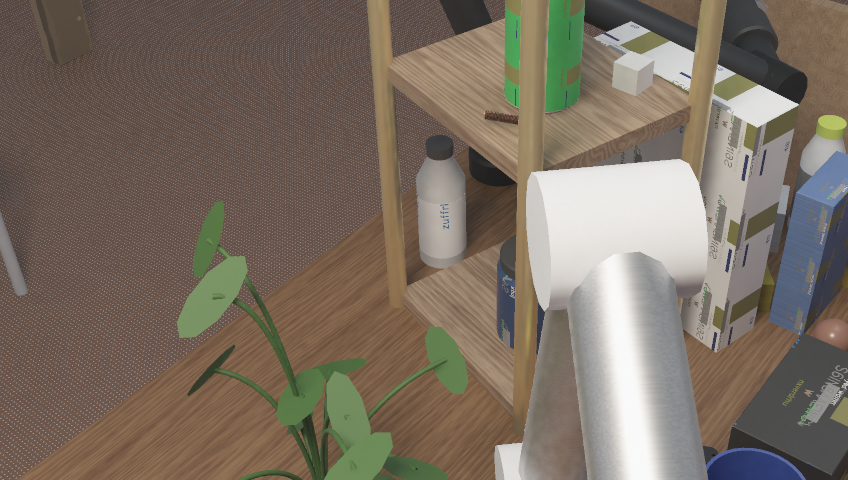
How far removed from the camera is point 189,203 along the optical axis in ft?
9.18

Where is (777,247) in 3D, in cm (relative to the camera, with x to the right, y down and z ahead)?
(40.3, 0.9, 126.3)

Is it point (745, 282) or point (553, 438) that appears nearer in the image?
point (553, 438)

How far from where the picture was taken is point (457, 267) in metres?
1.24

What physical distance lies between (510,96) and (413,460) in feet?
1.15

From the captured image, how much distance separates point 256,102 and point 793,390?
2.35 metres

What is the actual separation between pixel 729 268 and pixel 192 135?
7.214 ft

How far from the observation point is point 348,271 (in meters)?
1.27

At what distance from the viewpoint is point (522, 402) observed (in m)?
1.04

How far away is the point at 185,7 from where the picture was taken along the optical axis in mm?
3643

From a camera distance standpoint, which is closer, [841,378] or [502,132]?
[502,132]

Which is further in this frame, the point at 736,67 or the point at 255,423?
the point at 736,67

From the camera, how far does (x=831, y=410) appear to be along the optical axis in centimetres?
100.2

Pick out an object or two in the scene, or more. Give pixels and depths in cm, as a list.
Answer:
- box (814,248): 109.3 cm
- ball (833,333): 111.3 cm

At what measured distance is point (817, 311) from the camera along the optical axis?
1.17 m

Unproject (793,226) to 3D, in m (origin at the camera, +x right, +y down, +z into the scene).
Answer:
(0.366, -0.013, 1.097)

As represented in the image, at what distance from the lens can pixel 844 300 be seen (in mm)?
1203

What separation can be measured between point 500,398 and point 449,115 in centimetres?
30.1
